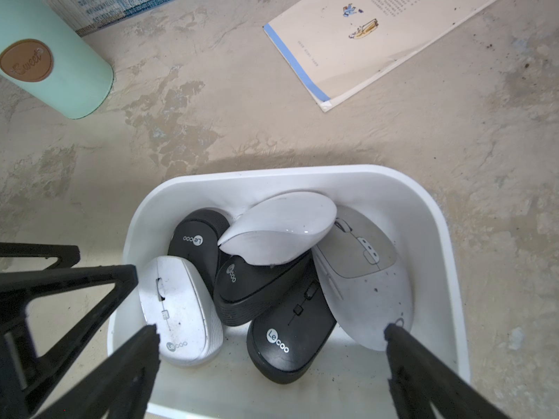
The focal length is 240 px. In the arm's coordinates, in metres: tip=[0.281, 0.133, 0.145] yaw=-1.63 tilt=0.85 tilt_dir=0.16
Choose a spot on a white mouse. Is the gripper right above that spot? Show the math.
White mouse: at (363, 275)
Going straight down, the gripper lands at: (303, 323)
Offset right in the picture ~ 0.046 m
Offset up in the picture ~ 0.032 m
Picture right, in the arm's axes = (cos(yaw), sin(yaw)) = (cos(-1.63), sin(-1.63)) = (-0.059, -0.998)
Picture up, in the arm's axes = (-sin(yaw), cos(yaw)) = (0.998, -0.059)
Move = offset right * picture right + offset up * picture up = 0.046 * (-0.059, -0.998) + 0.032 * (0.998, -0.059) = (0.029, -0.048) m
New position = tip + move = (0.281, 0.133) + (0.029, -0.048) = (0.310, 0.085) m
Distance to move = sqrt(0.029**2 + (-0.048)**2) = 0.056 m
Lined up (within 0.02 m)? 0.056 >= 0.02, so no
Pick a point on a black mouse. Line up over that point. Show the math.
Black mouse: at (288, 333)
Going straight down, the gripper lands at: (303, 323)
Offset right in the picture ~ -0.013 m
Offset up in the picture ~ -0.007 m
Picture right, in the arm's axes = (cos(yaw), sin(yaw)) = (cos(-1.63), sin(-1.63)) = (-0.059, -0.998)
Picture up, in the arm's axes = (-sin(yaw), cos(yaw)) = (0.998, -0.059)
Move = offset right * picture right + offset up * picture up = -0.013 * (-0.059, -0.998) + (-0.007) * (0.998, -0.059) = (-0.006, 0.013) m
New position = tip + move = (0.281, 0.133) + (-0.006, 0.013) = (0.275, 0.146) m
Distance to move = sqrt((-0.006)**2 + 0.013**2) = 0.014 m
Already lined up (within 0.02 m)? 0.014 < 0.02, so yes
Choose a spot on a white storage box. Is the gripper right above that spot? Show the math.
White storage box: at (344, 383)
Going straight down, the gripper lands at: (303, 323)
Offset right in the picture ~ 0.028 m
Offset up in the picture ~ -0.043 m
Picture right, in the arm's axes = (cos(yaw), sin(yaw)) = (cos(-1.63), sin(-1.63)) = (-0.059, -0.998)
Picture up, in the arm's axes = (-sin(yaw), cos(yaw)) = (0.998, -0.059)
Move = offset right * picture right + offset up * picture up = 0.028 * (-0.059, -0.998) + (-0.043) * (0.998, -0.059) = (-0.045, -0.025) m
New position = tip + move = (0.281, 0.133) + (-0.045, -0.025) = (0.236, 0.108) m
Distance to move = sqrt((-0.045)**2 + (-0.025)**2) = 0.051 m
Lined up (within 0.02 m)? 0.051 >= 0.02, so no
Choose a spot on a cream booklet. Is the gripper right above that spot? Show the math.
Cream booklet: at (342, 42)
Going straight down, the gripper lands at: (303, 323)
Offset right in the picture ~ 0.058 m
Offset up in the picture ~ 0.292 m
Picture right, in the arm's axes = (cos(yaw), sin(yaw)) = (cos(-1.63), sin(-1.63)) = (-0.059, -0.998)
Picture up, in the arm's axes = (-sin(yaw), cos(yaw)) = (0.998, -0.059)
Move = offset right * picture right + offset up * picture up = 0.058 * (-0.059, -0.998) + 0.292 * (0.998, -0.059) = (0.288, -0.075) m
New position = tip + move = (0.281, 0.133) + (0.288, -0.075) = (0.569, 0.058) m
Distance to move = sqrt(0.288**2 + (-0.075)**2) = 0.298 m
Lined up (within 0.02 m)? 0.298 >= 0.02, so no
